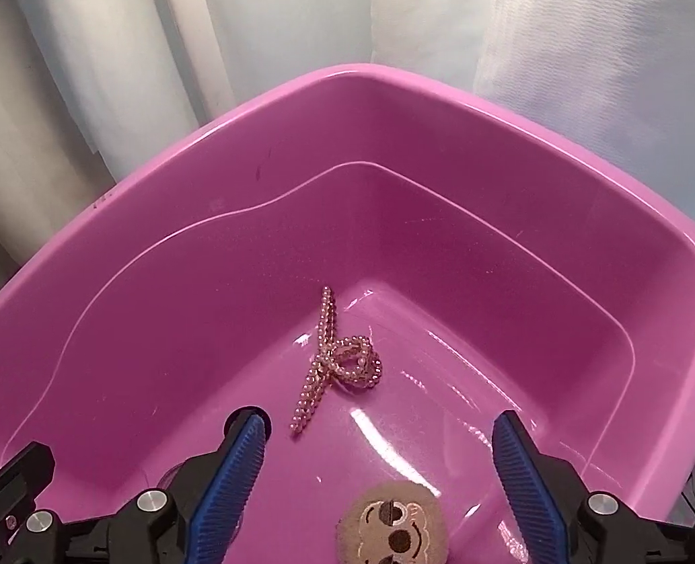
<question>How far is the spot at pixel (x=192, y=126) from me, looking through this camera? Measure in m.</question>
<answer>0.369 meters</answer>
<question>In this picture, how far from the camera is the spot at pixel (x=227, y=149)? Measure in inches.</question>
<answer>8.4 inches</answer>
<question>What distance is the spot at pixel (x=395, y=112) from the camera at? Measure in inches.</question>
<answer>8.8 inches</answer>
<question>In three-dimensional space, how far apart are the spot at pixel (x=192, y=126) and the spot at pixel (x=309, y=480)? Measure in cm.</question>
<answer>33.4 centimeters</answer>
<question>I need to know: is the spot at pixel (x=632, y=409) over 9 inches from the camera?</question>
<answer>no</answer>
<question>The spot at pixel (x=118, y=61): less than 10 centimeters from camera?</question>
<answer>no</answer>
